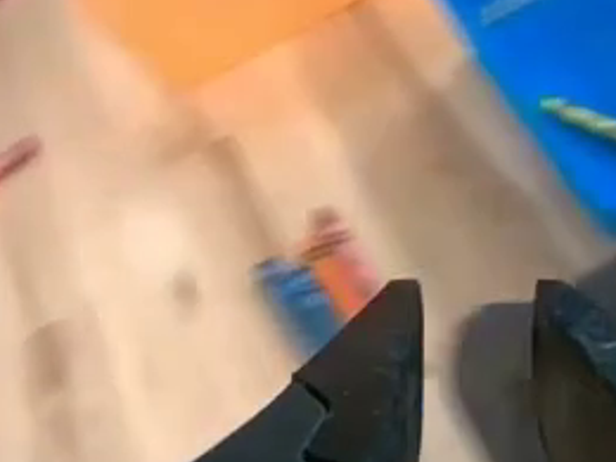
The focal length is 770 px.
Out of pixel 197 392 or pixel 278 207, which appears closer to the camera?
pixel 197 392

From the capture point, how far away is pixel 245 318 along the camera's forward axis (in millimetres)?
340

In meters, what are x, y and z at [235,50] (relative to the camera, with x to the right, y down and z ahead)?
(-0.036, -0.093, 0.403)

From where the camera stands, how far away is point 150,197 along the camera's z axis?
1.273 feet

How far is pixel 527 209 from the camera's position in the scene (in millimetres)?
320

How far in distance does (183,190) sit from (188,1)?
8.9 centimetres

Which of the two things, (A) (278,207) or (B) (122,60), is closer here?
(A) (278,207)

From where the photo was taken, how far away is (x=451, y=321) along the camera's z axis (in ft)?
1.013

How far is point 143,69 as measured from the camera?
1.418 feet

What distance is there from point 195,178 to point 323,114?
69 mm

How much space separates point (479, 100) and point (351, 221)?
0.083 metres

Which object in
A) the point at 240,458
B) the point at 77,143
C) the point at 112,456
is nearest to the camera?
the point at 240,458

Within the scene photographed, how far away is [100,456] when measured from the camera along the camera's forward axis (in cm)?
33.3

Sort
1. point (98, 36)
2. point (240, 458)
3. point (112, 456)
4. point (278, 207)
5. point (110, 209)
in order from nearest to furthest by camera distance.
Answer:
point (240, 458)
point (112, 456)
point (278, 207)
point (110, 209)
point (98, 36)

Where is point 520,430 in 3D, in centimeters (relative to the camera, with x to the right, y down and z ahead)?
(7.2, 6.7, 25.6)

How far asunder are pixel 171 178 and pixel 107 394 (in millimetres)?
106

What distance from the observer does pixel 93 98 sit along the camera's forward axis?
43.2 cm

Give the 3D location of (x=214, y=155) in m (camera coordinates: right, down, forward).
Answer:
(-0.044, -0.038, 0.389)

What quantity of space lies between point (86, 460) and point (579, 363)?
289 mm

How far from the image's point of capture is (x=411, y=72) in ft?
1.227

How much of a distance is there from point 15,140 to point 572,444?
402 millimetres

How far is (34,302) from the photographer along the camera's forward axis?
14.99 inches

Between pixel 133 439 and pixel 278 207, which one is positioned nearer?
pixel 133 439
